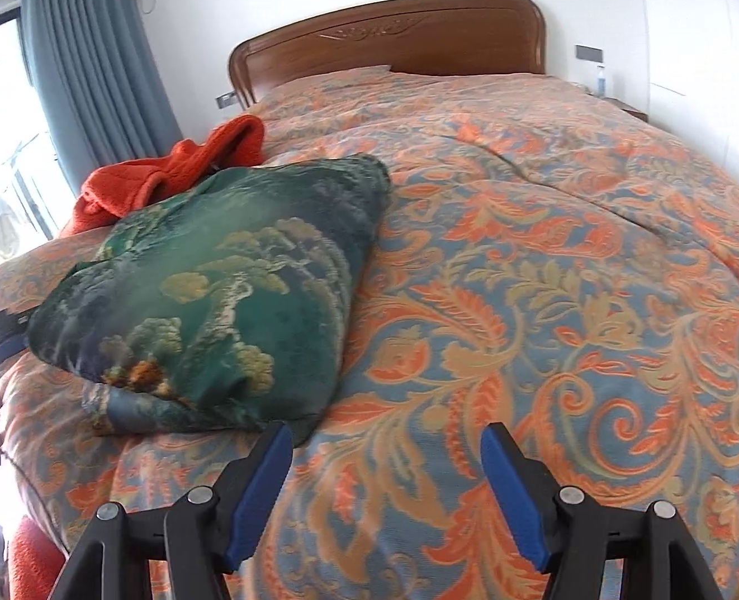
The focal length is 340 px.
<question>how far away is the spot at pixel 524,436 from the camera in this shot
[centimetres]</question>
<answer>15.5 cm</answer>
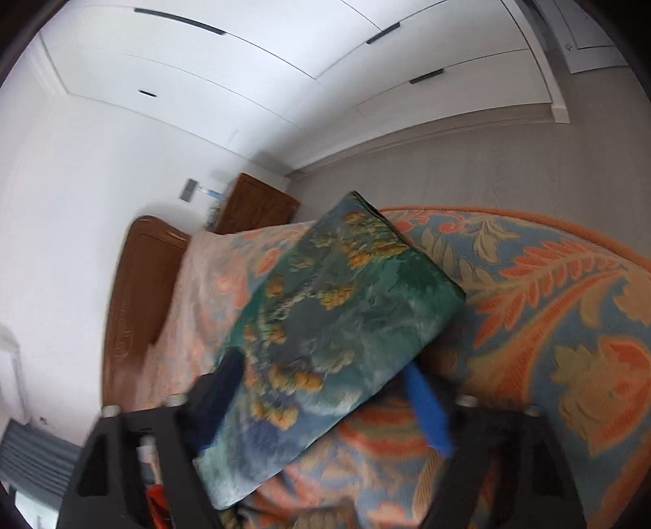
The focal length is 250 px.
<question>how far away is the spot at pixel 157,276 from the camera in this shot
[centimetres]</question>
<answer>149.5 cm</answer>
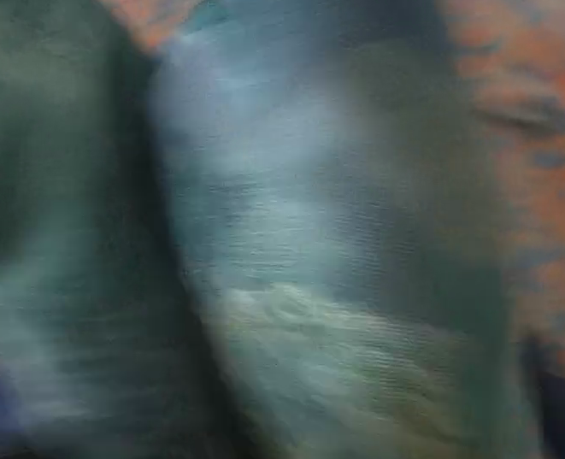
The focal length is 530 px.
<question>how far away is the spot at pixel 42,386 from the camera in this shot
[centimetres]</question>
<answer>7.0 cm</answer>
